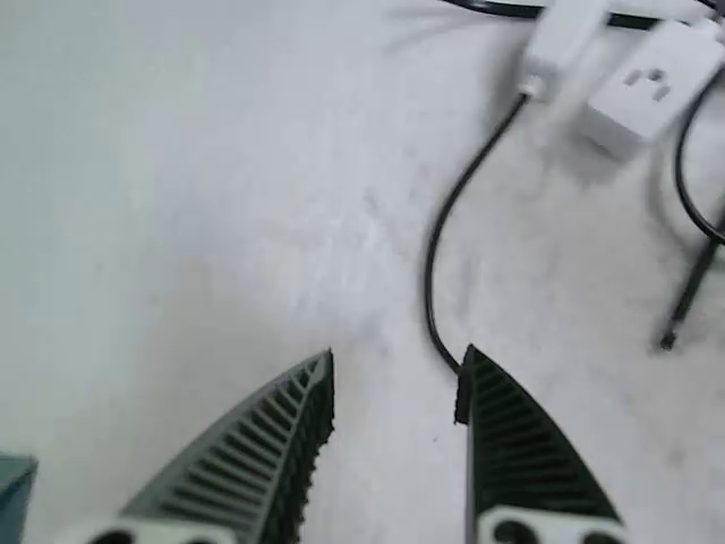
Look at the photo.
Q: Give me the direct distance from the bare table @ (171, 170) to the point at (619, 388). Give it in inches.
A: 8.9 inches
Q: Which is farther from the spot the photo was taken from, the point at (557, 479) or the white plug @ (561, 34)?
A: the white plug @ (561, 34)
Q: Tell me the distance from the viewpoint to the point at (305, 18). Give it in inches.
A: 10.7 inches
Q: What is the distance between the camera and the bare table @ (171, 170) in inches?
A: 10.3 inches
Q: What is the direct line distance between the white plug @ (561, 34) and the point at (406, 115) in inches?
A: 2.8 inches
